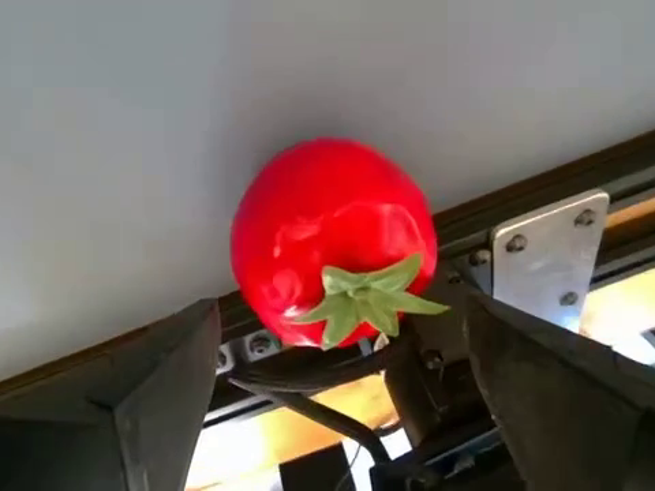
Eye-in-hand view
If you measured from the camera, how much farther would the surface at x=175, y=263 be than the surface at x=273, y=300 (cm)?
6.1 cm.

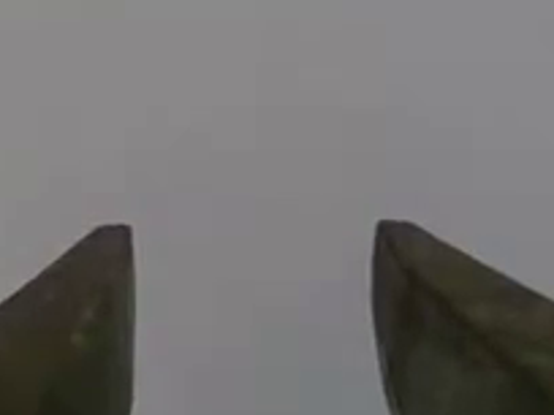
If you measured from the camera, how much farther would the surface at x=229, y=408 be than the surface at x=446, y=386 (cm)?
10.4 cm.

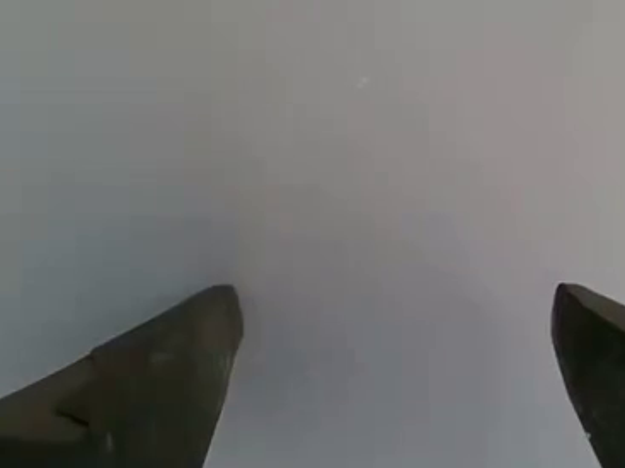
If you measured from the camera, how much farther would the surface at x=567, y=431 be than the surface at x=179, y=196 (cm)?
2.3 cm.

